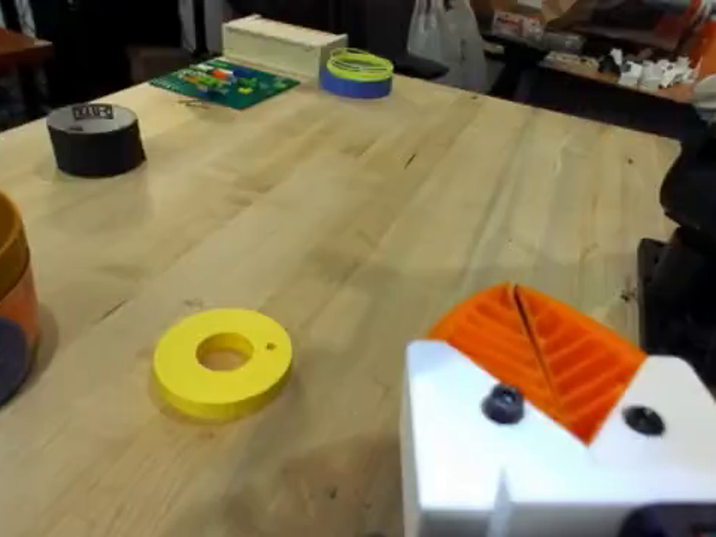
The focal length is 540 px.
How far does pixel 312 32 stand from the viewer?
0.963 metres

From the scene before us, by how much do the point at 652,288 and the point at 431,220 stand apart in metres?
0.221

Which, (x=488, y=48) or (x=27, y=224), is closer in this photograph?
(x=27, y=224)

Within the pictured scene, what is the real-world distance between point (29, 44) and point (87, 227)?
39.41 inches

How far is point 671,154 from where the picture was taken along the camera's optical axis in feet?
2.663

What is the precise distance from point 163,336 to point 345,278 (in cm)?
16.1

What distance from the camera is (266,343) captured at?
377mm

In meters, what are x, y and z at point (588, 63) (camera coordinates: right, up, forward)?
(0.764, 0.679, 1.774)

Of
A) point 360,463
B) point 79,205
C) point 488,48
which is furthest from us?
point 488,48

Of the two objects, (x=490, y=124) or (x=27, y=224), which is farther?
(x=490, y=124)

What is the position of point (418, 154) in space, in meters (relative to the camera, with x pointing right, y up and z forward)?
(0.080, 0.149, 0.710)

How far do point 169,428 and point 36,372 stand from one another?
0.101 metres

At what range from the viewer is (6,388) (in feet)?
1.087

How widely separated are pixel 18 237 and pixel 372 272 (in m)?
0.267

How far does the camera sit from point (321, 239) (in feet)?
1.710

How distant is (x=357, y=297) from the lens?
1.487ft

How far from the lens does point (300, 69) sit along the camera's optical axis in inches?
36.32

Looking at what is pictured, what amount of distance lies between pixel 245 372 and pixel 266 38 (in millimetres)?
734

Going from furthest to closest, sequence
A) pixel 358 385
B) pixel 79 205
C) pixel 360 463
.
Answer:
1. pixel 79 205
2. pixel 358 385
3. pixel 360 463

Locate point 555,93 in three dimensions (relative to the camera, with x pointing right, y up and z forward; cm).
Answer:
(68.2, 60.4, 185.0)

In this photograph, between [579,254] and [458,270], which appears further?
[579,254]

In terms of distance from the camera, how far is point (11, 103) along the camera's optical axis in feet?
9.728

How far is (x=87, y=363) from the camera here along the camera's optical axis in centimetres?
37.0
